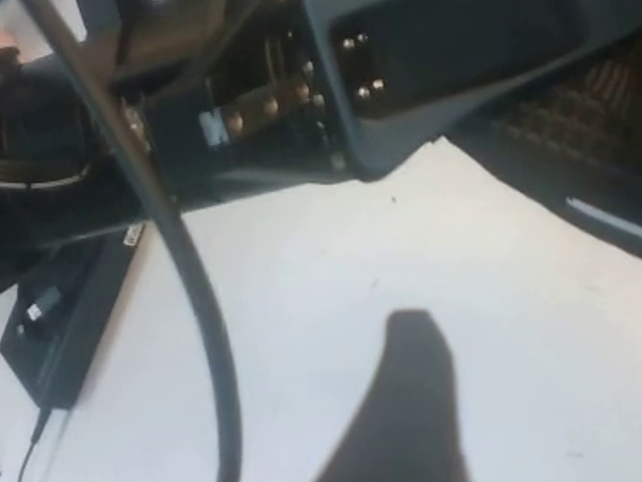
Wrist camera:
which farther the spot at (38, 384) vs the spot at (610, 427) ... spot at (38, 384)
viewer distance to the spot at (11, 230) (cm) ... 30.8
the spot at (75, 164) depth estimate (cm) ... 29.1
est. distance the spot at (240, 2) to the spot at (38, 384) (cm) ... 65.2
the spot at (240, 2) z-depth (cm) ... 25.3
